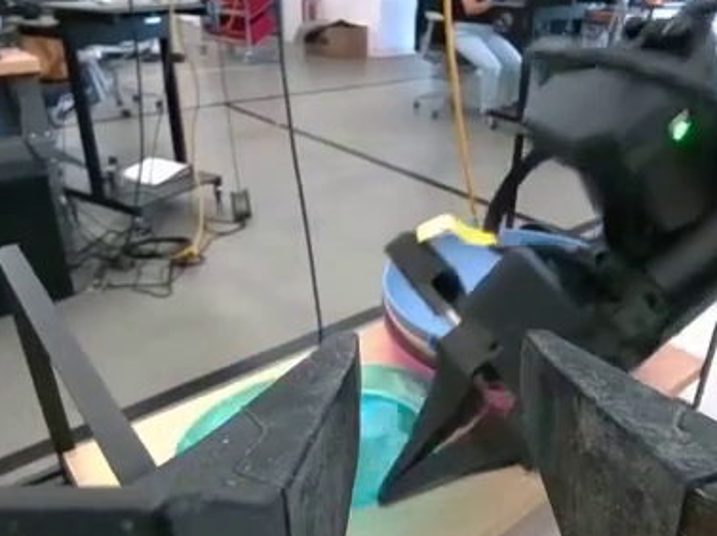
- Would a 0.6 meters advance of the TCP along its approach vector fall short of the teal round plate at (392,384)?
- No
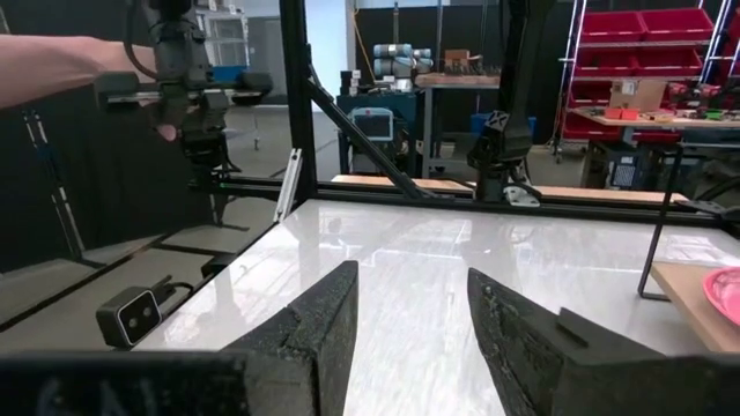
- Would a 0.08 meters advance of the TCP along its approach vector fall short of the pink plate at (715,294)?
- Yes
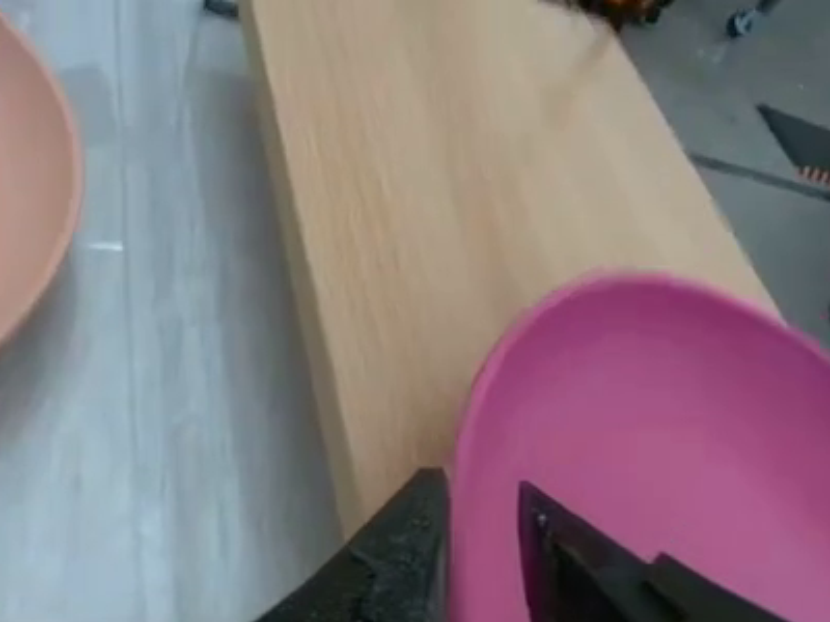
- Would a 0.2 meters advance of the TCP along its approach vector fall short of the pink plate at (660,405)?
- No
